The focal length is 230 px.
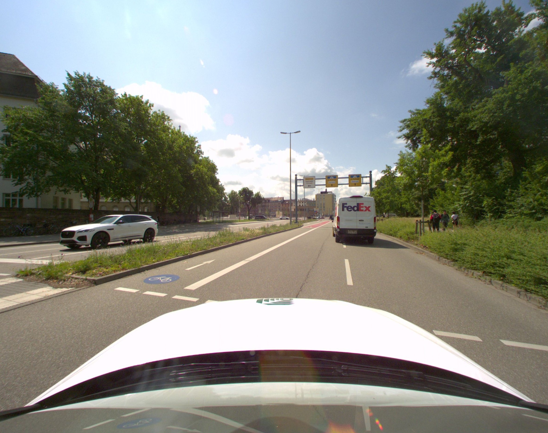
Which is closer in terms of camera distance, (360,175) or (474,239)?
(474,239)

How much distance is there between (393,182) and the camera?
1255 centimetres

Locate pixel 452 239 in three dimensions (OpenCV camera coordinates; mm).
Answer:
(5461, 694, 7006)

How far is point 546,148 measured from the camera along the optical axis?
1714 cm

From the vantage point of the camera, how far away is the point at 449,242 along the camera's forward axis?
23.0ft

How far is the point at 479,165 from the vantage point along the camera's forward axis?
2118 cm

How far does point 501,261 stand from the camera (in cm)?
504

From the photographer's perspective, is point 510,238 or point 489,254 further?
point 489,254

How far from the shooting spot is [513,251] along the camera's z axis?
4914mm

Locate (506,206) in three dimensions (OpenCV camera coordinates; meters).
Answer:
(14.95, -0.67, 14.74)

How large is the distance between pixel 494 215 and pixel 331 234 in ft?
35.7

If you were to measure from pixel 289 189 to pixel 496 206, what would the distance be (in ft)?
63.4

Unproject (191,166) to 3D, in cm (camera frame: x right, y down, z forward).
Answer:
(-1203, -714, 3265)

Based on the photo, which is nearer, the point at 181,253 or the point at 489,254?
the point at 489,254

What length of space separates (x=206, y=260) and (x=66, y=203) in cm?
3746

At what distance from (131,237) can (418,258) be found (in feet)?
44.2

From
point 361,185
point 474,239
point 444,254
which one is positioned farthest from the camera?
point 361,185

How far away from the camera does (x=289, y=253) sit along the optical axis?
8633 millimetres

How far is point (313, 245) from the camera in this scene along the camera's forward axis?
1131cm

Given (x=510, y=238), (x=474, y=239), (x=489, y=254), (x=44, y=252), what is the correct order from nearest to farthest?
1. (x=510, y=238)
2. (x=489, y=254)
3. (x=474, y=239)
4. (x=44, y=252)

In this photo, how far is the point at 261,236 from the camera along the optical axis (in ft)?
47.7

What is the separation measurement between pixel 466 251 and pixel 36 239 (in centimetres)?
2441

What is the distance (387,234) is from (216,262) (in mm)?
13802
